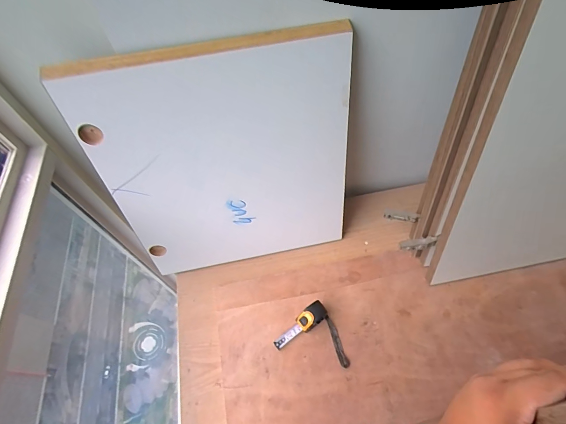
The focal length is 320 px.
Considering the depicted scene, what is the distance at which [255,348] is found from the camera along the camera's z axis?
2.175 feet

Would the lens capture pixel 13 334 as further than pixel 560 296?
No

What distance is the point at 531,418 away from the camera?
23.4 centimetres

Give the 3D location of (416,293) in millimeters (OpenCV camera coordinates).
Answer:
(286, 174, 697)

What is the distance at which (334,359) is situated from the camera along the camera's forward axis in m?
0.64

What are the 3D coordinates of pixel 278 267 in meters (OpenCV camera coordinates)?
(-0.010, 0.127, 0.740)

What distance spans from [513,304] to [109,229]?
3.036 ft

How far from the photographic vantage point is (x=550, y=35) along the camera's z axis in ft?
1.72

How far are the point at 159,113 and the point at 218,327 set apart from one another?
43.8 cm

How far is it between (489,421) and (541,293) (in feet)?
1.93

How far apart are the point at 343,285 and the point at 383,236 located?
17.0cm

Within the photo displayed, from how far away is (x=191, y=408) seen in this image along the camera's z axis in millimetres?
622

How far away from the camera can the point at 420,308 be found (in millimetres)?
680

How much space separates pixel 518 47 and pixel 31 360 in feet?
2.57

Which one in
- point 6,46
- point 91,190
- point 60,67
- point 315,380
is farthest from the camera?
point 91,190

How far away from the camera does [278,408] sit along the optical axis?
609mm

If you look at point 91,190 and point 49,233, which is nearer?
point 49,233

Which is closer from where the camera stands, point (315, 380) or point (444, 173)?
point (444, 173)

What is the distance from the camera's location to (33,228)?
0.51 metres

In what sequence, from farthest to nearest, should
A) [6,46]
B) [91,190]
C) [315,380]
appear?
[91,190] → [315,380] → [6,46]

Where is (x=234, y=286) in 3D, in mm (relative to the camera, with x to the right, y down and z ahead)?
(-108, 165, 725)

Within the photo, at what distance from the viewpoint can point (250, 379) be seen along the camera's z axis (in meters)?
0.63

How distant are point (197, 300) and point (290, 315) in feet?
0.69
